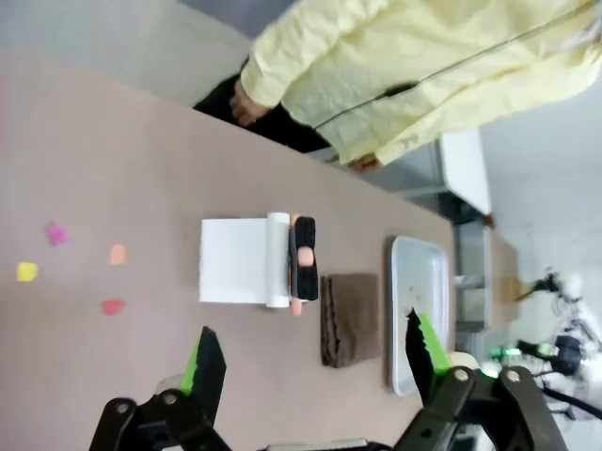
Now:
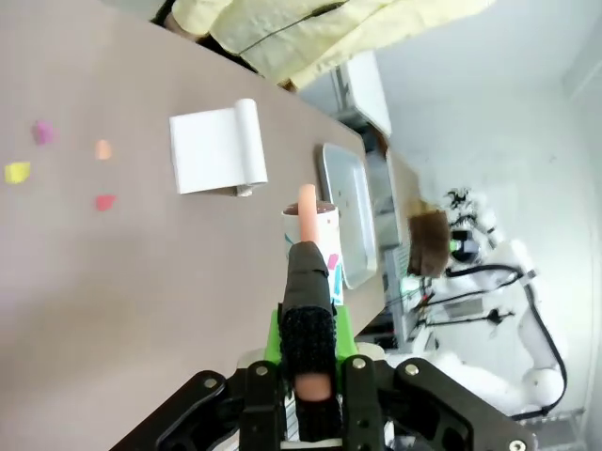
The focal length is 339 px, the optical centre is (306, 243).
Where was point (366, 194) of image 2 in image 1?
[443, 287]
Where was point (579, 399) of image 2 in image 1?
out of view
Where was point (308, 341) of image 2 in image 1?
moved
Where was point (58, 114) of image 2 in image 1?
[72, 215]
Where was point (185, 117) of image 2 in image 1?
[217, 221]
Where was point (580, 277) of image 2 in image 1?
out of view
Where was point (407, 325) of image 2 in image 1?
hidden
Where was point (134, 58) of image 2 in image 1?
[165, 152]
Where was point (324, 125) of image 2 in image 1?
[402, 211]
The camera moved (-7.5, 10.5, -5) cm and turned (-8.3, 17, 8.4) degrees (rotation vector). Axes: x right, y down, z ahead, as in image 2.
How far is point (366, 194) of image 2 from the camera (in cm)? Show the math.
Same point in image 1: (443, 287)
Lens distortion: too large to triangulate
Estimated depth ≈ 104.4 cm
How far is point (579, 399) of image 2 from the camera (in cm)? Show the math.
Same point in image 1: out of view, so can't triangulate
Estimated depth ≈ 276.0 cm
